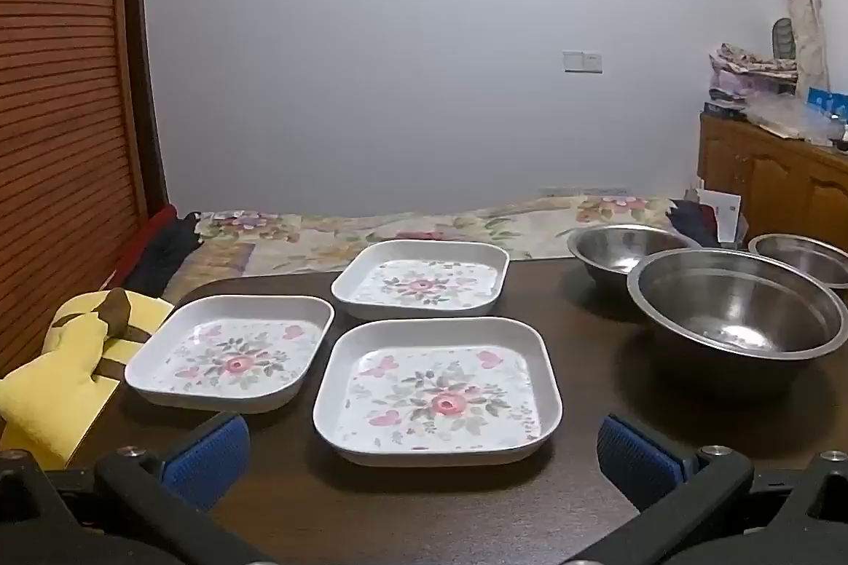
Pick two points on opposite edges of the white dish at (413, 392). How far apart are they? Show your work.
True size: about 15.5 cm
Edges: (318, 395), (557, 389)
Size in pixels = sqrt((557 - 318)^2 + (395 - 389)^2) = 239 px
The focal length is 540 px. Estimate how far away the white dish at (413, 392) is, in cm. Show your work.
Distance = focal length * true size / size in pixels = 540 * 15.5 / 239 = 35.0 cm
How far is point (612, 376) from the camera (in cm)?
37.7
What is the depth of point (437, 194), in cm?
238.2
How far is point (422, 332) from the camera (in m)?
0.424
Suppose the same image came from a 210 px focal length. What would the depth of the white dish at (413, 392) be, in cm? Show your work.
Distance = focal length * true size / size in pixels = 210 * 15.5 / 239 = 13.6 cm
